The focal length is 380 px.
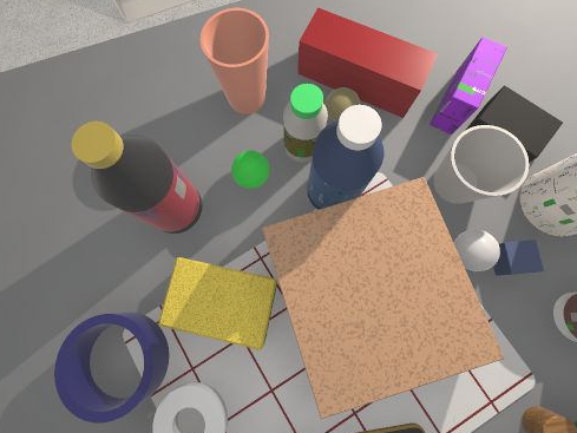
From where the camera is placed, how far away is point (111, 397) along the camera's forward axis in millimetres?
391

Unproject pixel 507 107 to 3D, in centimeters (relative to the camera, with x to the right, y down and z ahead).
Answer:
(23.7, -11.9, 42.1)

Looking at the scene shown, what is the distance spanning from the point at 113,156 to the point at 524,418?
1.442 feet

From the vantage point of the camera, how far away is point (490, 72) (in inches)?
15.67

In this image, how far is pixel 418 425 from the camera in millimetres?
384

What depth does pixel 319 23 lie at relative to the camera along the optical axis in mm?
414

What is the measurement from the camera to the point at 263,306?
0.378 meters

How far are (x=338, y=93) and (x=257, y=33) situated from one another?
110 mm

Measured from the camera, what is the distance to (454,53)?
47.7 centimetres

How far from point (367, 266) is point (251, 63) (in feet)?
0.711

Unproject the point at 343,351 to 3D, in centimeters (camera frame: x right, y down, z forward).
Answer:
(4.7, 11.5, 33.7)

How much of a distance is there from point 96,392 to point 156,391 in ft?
0.194

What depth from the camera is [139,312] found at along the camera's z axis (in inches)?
16.24

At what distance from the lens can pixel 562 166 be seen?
1.235 feet

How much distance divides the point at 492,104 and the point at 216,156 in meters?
0.314

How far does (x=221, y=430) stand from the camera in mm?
370

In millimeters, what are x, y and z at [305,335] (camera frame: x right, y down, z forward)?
(14, 103, 340)
